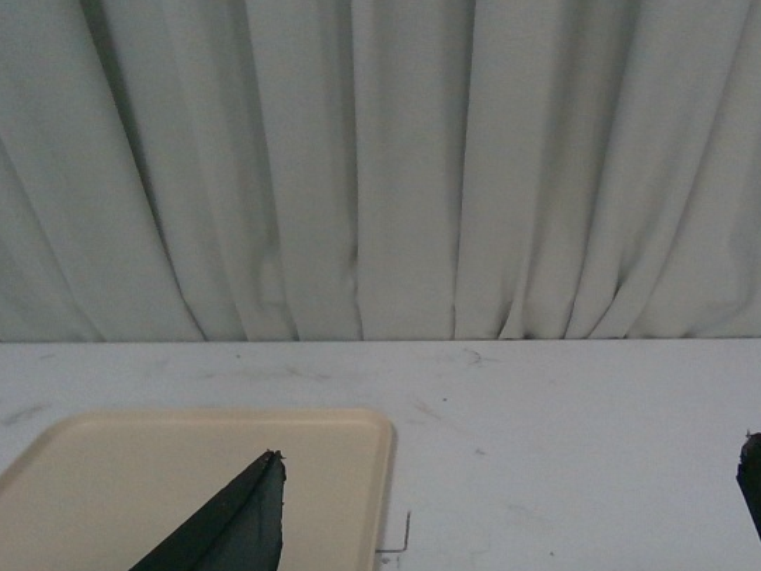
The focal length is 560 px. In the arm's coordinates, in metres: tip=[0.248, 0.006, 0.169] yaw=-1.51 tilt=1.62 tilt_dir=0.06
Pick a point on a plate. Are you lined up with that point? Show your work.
Plate: at (136, 477)
Where the gripper would land if lowered straight down: below the image
Offset right in the image ≈ -0.261 m
Offset up in the image ≈ 0.263 m
Image right, in the arm's axes = (cos(yaw), sin(yaw)) = (cos(-1.51), sin(-1.51)) = (0.061, -0.998)
Image up, in the arm's axes = (-sin(yaw), cos(yaw)) = (0.998, 0.061)
Move = offset right × image right + offset up × image up = -0.261 × (0.061, -0.998) + 0.263 × (0.998, 0.061) = (0.247, 0.277) m
Goal = tip + move = (0.248, 0.006) + (0.247, 0.277) = (0.495, 0.283) m
Distance to move = √(0.247² + 0.277²) = 0.371 m
Lined up (within 0.02 m)? 0.371 ≥ 0.02, so no
